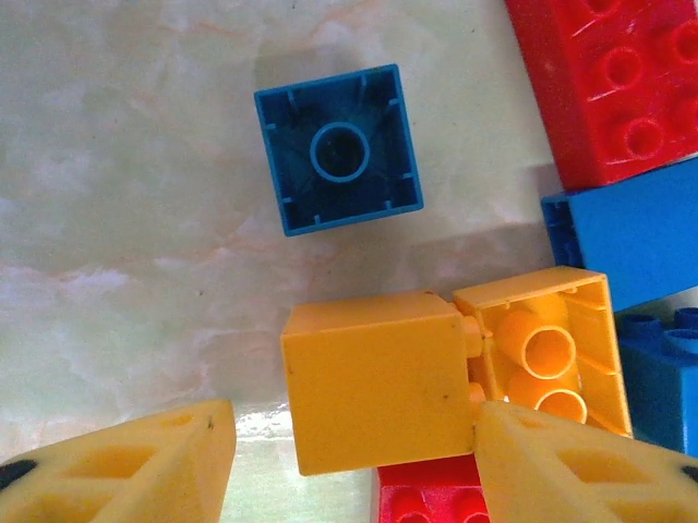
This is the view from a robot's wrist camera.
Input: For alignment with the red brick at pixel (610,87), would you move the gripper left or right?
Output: right
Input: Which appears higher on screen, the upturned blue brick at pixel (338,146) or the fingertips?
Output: the upturned blue brick at pixel (338,146)
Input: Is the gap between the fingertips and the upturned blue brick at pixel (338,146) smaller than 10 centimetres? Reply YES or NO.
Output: YES
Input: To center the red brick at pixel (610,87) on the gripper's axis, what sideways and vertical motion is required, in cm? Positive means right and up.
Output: 5.7, 6.0
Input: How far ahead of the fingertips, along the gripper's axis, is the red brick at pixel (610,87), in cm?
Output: 3.4
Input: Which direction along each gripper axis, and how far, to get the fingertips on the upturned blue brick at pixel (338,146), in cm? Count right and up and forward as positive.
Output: -0.4, 4.6, 3.7
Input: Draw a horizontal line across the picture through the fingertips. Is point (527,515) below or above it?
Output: below
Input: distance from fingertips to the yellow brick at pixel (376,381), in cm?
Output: 0.9
